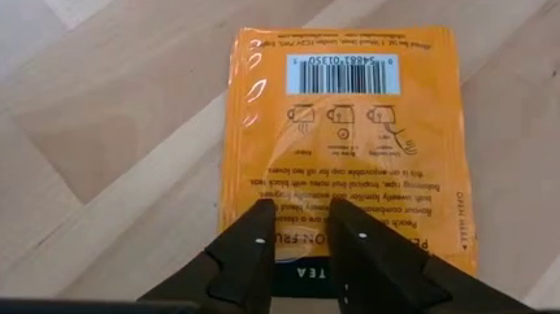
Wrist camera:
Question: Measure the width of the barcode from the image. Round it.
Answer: Around 0.01m, I'd say.

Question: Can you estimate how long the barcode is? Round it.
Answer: Maybe 0.03m.

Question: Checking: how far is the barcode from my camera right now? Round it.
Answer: 0.10m.

